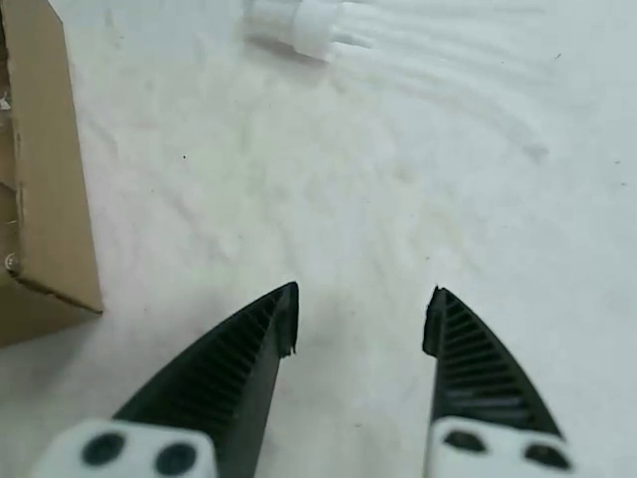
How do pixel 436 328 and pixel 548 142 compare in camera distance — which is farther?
pixel 548 142

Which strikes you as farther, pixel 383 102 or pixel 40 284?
pixel 383 102

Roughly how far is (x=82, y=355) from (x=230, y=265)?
0.211ft

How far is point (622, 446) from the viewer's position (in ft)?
0.53

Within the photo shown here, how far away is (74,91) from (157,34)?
4.8cm

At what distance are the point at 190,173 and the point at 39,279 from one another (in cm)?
7.4

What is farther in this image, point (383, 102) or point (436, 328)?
point (383, 102)

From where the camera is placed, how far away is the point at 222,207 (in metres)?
0.19

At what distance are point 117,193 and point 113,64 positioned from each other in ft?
0.23

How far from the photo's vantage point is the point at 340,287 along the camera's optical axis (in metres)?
0.18

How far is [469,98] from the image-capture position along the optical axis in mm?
205

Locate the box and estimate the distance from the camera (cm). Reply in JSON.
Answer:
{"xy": [50, 199], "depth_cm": 15.8}

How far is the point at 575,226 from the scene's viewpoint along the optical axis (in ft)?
0.62

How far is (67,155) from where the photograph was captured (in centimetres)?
18.3

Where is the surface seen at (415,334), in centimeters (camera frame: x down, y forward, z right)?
(3.7, 17.5, 3.5)

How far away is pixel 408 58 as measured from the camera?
209 mm

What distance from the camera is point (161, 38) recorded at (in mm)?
218

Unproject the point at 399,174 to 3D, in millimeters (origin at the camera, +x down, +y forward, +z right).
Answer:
(-28, 197, 32)
